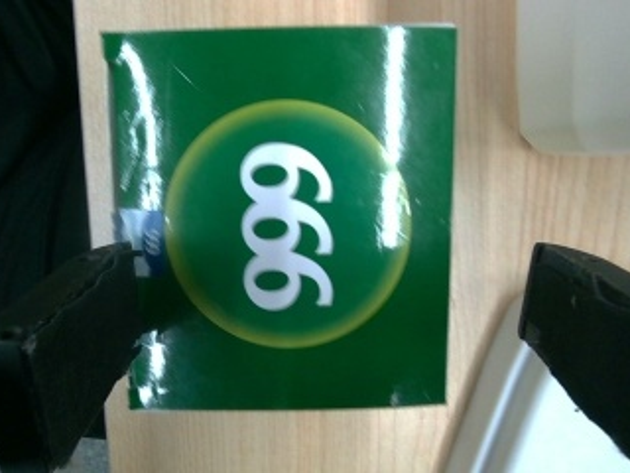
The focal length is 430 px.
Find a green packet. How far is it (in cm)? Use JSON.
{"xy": [284, 123], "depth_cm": 9.1}
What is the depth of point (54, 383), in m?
0.062
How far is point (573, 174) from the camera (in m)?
0.167
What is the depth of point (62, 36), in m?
0.270
